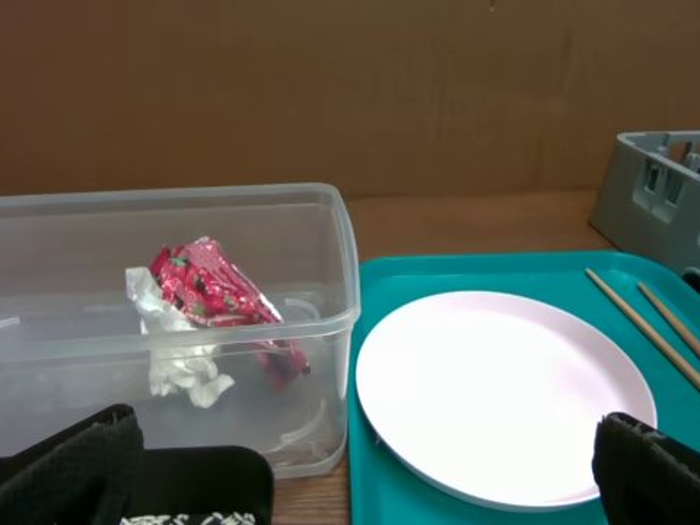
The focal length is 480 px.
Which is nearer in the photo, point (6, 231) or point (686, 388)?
point (686, 388)

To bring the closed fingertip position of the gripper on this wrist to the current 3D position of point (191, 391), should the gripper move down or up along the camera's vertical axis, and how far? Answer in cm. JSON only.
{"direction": "down", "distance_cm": 3.0}

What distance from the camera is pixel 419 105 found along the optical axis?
1.866 ft

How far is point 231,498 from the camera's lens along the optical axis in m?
0.245

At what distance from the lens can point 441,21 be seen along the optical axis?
52.2 cm

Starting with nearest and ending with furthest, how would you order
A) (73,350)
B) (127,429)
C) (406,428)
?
(127,429) → (73,350) → (406,428)

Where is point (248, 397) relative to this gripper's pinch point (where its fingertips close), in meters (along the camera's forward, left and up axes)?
(0.154, 0.056, -0.036)

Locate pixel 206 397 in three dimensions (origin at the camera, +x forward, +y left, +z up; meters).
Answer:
(0.240, 0.072, -0.067)

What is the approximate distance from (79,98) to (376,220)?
0.366 meters

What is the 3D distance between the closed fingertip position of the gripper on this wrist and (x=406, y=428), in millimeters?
201

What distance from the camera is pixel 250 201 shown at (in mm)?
371

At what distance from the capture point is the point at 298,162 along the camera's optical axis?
0.598 m

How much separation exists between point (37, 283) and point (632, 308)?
0.491m

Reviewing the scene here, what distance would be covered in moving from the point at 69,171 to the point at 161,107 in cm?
14.6

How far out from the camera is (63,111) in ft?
1.818

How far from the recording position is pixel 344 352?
24.0 cm

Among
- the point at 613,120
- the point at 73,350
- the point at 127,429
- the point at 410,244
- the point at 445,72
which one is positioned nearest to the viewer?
the point at 127,429

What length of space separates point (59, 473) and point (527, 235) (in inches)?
20.28

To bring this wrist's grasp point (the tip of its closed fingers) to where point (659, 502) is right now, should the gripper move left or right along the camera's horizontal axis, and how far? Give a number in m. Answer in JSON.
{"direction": "right", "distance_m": 0.047}

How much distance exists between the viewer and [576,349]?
33.5 centimetres

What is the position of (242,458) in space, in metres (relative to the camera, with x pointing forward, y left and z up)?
(0.231, 0.052, -0.095)

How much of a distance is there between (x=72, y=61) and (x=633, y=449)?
624 millimetres

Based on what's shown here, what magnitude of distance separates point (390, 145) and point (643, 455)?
21.44 inches

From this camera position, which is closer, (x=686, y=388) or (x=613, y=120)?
(x=686, y=388)

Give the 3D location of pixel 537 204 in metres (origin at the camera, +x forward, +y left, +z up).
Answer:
(0.592, -0.239, 0.073)

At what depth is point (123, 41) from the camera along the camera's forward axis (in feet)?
1.705

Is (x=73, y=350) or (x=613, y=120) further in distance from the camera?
(x=613, y=120)
